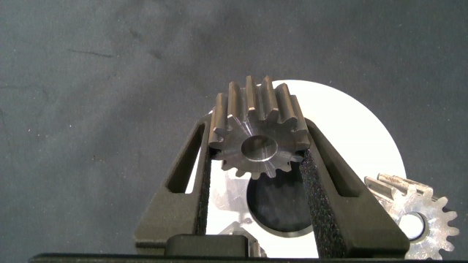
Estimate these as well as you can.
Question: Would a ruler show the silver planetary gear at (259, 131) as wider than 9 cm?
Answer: no

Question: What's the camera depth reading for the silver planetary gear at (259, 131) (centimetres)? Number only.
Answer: 10

